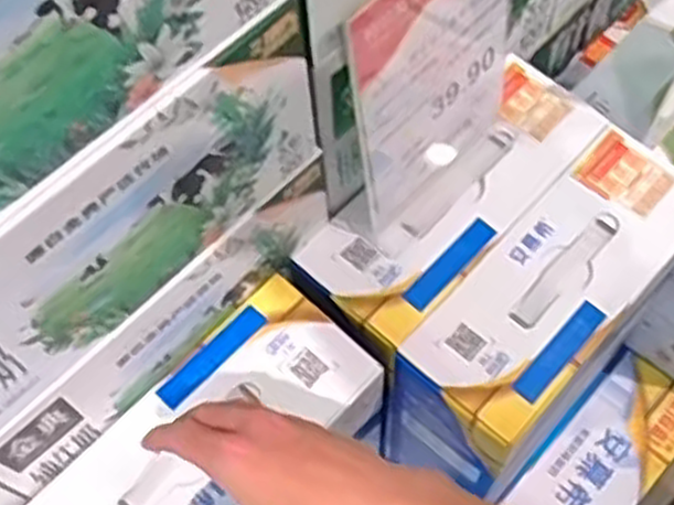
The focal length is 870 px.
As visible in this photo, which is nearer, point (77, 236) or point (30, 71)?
point (30, 71)

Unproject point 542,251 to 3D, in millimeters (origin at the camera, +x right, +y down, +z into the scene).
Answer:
(154, 0, 645)

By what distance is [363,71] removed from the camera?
0.503m

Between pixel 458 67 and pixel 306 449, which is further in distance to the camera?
pixel 458 67

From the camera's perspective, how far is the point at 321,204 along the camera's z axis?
2.141 ft

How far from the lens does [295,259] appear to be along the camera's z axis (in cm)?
64.6

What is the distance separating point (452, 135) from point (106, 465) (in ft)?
1.100

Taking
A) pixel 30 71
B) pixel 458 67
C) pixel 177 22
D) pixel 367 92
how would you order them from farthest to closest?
pixel 458 67
pixel 367 92
pixel 177 22
pixel 30 71

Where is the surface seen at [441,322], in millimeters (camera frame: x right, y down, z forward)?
(75, 50, 616)

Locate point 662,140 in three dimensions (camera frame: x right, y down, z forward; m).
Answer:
(0.276, -0.095, 0.726)

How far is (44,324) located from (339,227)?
9.96 inches

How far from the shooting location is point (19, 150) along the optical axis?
37.7cm

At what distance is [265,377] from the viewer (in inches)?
23.77

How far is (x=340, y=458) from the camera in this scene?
415mm

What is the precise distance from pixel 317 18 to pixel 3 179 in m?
0.188

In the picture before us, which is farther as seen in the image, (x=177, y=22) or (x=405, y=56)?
(x=405, y=56)

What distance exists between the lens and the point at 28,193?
39.6 cm

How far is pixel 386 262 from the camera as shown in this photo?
643 mm

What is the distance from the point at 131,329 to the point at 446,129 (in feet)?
0.853

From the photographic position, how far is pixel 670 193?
2.163 feet

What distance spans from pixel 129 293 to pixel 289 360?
14.1cm

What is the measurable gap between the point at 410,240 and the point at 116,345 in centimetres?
23.0

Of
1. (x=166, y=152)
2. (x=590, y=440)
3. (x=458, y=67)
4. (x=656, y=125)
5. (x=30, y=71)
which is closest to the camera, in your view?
(x=30, y=71)
